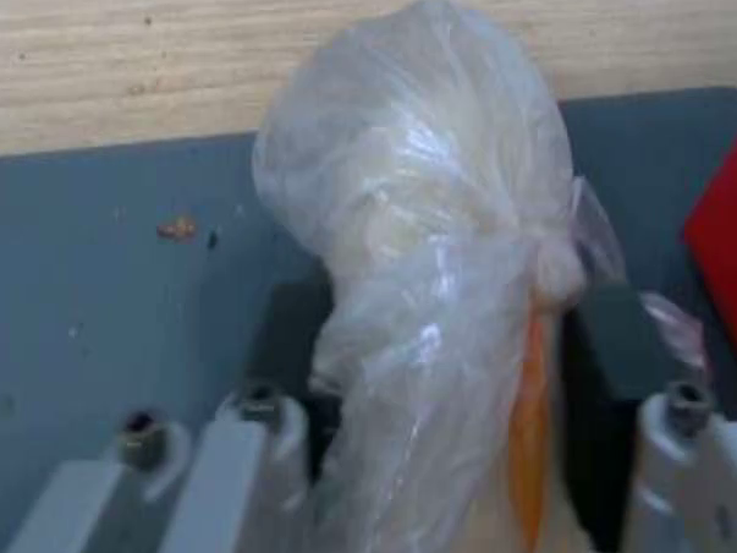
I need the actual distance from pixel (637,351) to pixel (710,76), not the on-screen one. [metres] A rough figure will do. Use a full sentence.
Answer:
A straight line from pixel (637,351) to pixel (710,76) would be 0.17 m long.
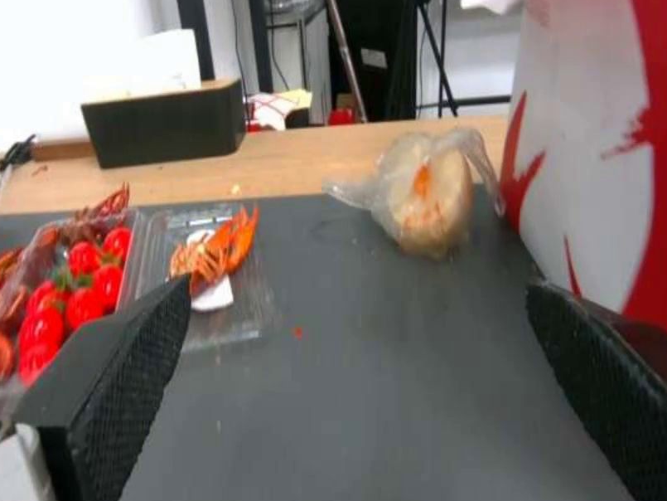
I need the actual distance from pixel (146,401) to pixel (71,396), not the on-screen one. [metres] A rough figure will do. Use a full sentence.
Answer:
A straight line from pixel (146,401) to pixel (71,396) would be 0.02 m long.
